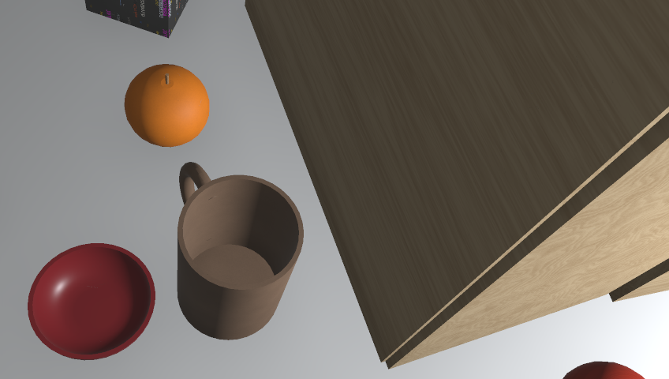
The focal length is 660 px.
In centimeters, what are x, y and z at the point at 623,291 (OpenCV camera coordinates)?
(23.4, 8.3, 53.7)

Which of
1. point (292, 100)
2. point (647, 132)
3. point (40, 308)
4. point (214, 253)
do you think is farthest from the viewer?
point (292, 100)

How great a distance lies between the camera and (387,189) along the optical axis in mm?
411

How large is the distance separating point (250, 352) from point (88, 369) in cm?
10.9

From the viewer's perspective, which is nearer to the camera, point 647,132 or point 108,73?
point 647,132

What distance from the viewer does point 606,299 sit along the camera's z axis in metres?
0.554

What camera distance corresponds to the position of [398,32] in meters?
0.354

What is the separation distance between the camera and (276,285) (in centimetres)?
39.8

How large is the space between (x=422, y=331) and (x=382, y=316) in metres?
0.054

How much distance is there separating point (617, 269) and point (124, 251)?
335 mm

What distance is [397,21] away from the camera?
0.353 metres

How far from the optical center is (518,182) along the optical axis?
0.283m

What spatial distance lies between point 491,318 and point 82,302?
0.916 ft

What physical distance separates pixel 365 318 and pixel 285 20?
239 mm

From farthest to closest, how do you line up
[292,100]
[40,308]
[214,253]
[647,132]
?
[292,100] > [214,253] > [40,308] > [647,132]

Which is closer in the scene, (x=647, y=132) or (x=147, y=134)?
(x=647, y=132)

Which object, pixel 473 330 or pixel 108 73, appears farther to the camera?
pixel 108 73

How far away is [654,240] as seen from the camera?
387mm

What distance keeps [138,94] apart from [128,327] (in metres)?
0.169

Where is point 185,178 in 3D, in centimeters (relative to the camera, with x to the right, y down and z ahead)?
(-10.1, -0.7, 45.0)

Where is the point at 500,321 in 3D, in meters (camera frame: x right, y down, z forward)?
(0.118, 0.094, 0.470)

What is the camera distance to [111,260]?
0.468m

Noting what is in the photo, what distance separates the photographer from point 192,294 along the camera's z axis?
1.369 feet
